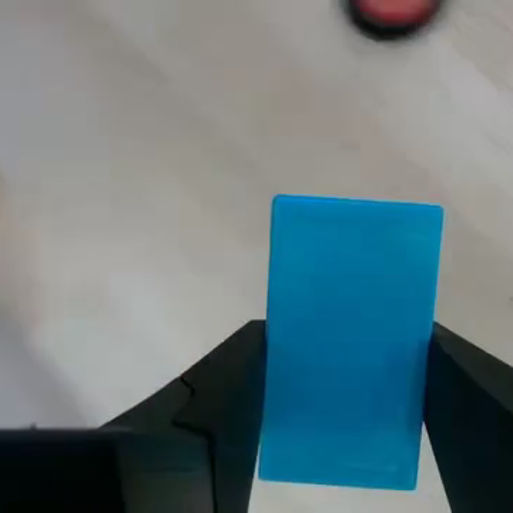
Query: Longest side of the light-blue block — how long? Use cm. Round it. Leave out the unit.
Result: 6
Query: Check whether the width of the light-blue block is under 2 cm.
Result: Nope
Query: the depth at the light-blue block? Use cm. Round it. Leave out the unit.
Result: 10
